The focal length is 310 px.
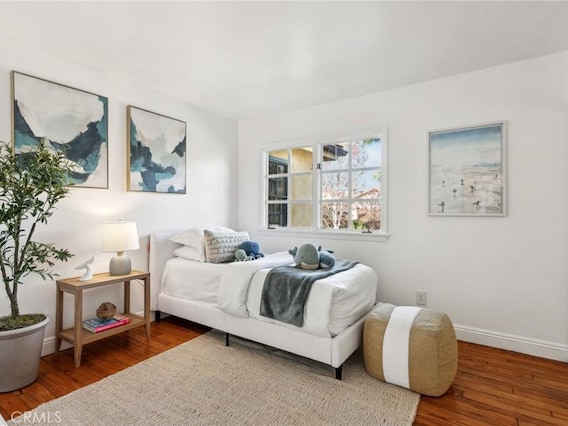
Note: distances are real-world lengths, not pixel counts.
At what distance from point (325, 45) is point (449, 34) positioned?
2.85ft

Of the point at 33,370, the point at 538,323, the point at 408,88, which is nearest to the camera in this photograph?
the point at 33,370

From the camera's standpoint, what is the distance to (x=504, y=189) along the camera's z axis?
8.65 feet

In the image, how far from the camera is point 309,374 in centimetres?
220

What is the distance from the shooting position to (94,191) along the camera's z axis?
279cm

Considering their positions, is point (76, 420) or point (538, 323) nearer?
point (76, 420)

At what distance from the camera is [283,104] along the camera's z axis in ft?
12.1

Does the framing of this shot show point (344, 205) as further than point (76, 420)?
Yes

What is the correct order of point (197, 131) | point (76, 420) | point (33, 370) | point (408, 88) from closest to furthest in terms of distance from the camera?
point (76, 420) → point (33, 370) → point (408, 88) → point (197, 131)

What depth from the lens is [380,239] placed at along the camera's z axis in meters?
3.23

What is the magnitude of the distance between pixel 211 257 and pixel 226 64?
1.76m

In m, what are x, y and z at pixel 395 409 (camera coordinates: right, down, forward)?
(0.64, 1.13, 1.82)

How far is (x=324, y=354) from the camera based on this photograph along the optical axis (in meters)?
2.13

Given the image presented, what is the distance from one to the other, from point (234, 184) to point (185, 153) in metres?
0.89

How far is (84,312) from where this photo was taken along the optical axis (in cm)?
273

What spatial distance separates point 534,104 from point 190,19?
271cm

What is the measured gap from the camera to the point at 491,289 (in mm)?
2715

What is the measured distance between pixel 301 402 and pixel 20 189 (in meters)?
2.21

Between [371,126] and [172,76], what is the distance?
204 cm

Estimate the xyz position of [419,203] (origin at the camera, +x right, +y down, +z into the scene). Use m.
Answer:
(1.30, -0.09, 3.03)

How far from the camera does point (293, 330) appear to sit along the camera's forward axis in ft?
7.48

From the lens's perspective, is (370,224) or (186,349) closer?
(186,349)

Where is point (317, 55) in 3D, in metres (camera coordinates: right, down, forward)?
(0.27, -1.26, 2.52)
